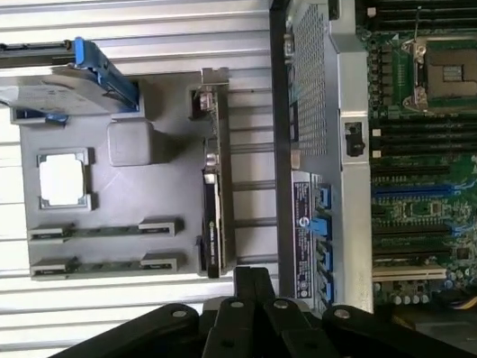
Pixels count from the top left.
Query: Of the statements the square silver processor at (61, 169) is nearer or the blue bracket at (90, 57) is nearer, regarding closeness to the lens, which one is an error?
Result: The square silver processor is nearer.
Query: Suppose the square silver processor and the blue bracket were aligned directly in front of the lens, one behind the other. Which would hide the other, the square silver processor or the blue bracket?
Result: The blue bracket.
Query: Sorting detections by x ascending, would the blue bracket come before or after an object sitting exactly at the image centre?
Result: Before.
Query: Scanning this photo from top to bottom, which of the blue bracket or the square silver processor do you reach last?
Result: The square silver processor.
